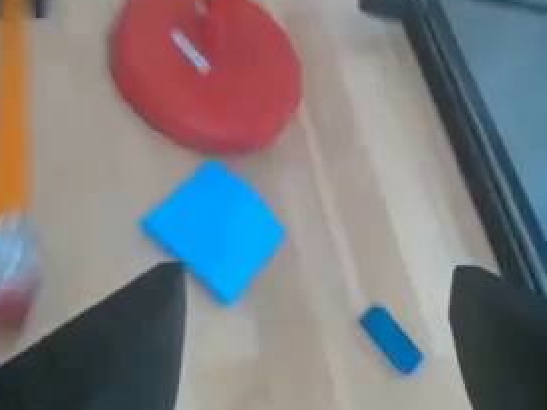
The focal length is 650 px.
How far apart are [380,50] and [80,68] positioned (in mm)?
299

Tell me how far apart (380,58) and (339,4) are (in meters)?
0.066

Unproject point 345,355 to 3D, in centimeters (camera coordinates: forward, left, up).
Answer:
(43.3, -4.7, -10.0)

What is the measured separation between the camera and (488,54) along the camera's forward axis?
8.138 feet

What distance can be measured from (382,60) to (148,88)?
0.866ft

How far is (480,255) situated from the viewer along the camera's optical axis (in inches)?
21.61

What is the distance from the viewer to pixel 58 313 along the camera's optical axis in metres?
0.353

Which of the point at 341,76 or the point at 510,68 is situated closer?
the point at 341,76

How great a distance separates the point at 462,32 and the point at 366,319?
2.237 m

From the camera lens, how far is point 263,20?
20.15 inches

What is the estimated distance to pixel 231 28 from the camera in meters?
0.488

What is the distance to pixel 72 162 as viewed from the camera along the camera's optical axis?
1.314 feet

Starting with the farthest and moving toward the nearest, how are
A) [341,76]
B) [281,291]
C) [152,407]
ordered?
[341,76], [281,291], [152,407]

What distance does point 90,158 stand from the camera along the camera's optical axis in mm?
409

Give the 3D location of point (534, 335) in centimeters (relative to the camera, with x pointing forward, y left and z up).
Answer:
(7.9, -3.1, -1.6)

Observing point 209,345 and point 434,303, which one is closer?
point 209,345

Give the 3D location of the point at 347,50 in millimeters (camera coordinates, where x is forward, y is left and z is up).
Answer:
(590, -67, 141)

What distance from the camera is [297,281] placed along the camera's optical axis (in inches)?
17.42

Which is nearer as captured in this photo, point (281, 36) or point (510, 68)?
point (281, 36)

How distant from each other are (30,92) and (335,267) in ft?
0.781

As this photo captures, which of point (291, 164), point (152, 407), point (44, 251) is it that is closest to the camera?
point (152, 407)

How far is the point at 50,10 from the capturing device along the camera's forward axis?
44.9 centimetres

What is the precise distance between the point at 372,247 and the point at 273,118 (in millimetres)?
123
